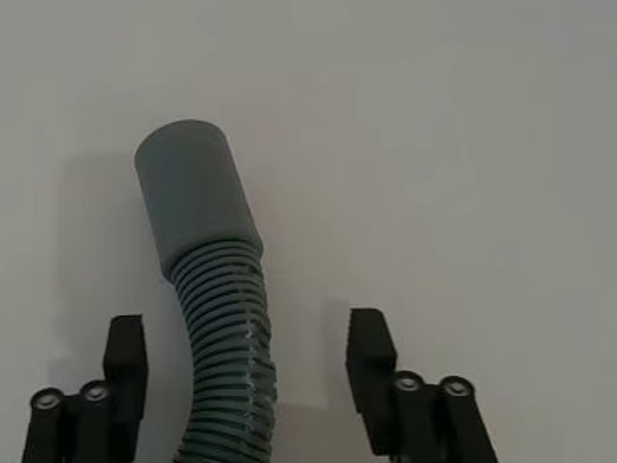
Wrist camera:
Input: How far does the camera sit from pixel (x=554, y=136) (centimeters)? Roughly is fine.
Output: 23 centimeters
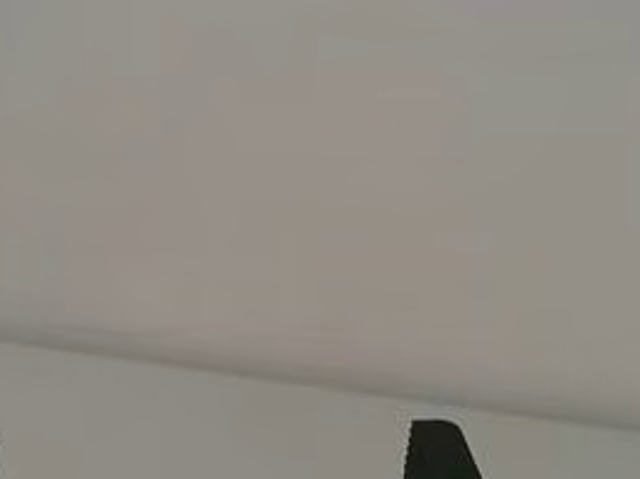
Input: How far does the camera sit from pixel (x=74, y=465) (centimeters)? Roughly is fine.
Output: 38 centimeters
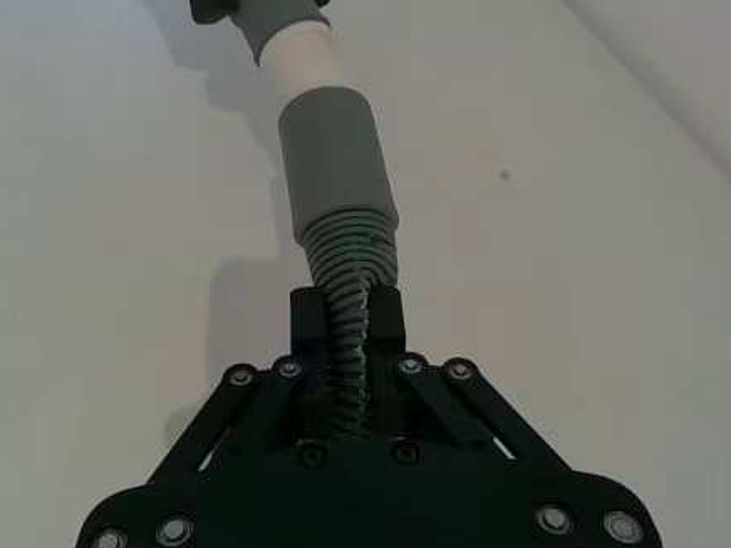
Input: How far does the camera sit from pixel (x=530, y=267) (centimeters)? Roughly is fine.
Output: 34 centimeters
